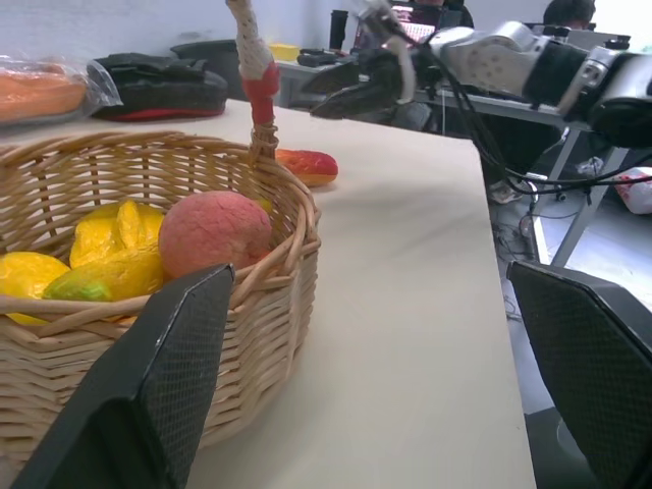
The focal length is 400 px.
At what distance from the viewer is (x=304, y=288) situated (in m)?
0.20

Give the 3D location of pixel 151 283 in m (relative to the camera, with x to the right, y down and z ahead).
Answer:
(-0.091, 0.019, 0.208)

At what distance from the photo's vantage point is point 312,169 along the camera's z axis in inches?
17.65

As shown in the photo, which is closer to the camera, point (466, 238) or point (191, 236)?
point (191, 236)

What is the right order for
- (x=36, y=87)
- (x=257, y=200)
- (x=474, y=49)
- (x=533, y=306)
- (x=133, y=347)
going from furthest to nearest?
(x=36, y=87)
(x=474, y=49)
(x=257, y=200)
(x=533, y=306)
(x=133, y=347)

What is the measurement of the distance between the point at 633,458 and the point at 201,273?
8.4cm

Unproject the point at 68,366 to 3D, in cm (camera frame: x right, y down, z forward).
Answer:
(-8.7, 4.1, 13.4)

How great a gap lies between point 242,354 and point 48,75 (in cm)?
58.7

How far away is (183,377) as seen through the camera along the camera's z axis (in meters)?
0.07

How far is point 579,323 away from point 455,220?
0.39 m

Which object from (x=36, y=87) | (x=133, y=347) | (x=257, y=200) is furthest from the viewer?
(x=36, y=87)

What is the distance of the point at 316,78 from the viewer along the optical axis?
0.44m

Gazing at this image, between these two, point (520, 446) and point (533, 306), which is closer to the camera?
point (533, 306)

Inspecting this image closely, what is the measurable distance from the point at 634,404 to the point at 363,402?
0.617 ft

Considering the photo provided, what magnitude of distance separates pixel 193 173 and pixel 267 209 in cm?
6.7

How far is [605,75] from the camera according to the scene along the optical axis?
37.1 centimetres

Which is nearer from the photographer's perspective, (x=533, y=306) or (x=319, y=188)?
(x=533, y=306)

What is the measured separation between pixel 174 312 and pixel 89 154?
24.3 centimetres

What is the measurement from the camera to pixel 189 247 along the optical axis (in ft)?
0.66

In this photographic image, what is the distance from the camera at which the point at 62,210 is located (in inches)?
10.40

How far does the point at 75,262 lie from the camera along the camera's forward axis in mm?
222

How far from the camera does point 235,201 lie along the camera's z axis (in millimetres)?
215

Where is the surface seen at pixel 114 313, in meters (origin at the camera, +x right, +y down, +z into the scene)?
(-0.067, 0.021, 0.127)
